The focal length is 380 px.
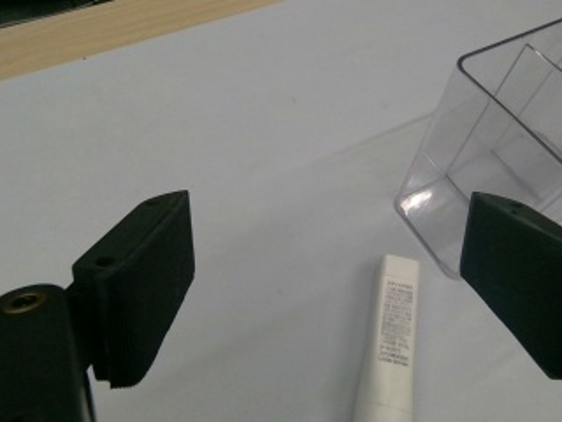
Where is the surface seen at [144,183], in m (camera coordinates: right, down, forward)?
(-0.082, -0.016, 0.236)

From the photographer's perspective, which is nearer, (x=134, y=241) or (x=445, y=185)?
(x=134, y=241)

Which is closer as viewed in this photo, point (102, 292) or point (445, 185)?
point (102, 292)

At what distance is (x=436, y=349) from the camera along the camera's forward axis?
18.4 cm

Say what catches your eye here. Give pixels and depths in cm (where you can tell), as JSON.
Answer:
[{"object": "tube", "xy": [390, 347], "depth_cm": 16.4}, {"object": "box", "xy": [547, 123]}]

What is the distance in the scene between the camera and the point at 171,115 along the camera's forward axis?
26.3cm

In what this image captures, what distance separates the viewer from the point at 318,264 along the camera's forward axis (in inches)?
8.19

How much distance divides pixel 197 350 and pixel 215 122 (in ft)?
0.482

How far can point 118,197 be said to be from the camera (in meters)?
0.231

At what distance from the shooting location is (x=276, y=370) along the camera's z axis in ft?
0.595

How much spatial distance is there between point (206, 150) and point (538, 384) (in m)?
0.223

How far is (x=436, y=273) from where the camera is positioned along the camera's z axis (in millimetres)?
204

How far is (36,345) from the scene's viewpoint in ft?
0.192

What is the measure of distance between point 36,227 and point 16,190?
0.031 metres

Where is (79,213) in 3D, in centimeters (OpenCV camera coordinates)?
(-11.5, 0.2, 22.6)

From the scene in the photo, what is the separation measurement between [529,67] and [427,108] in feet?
0.339

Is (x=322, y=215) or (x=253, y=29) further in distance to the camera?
(x=253, y=29)

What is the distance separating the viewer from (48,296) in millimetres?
70
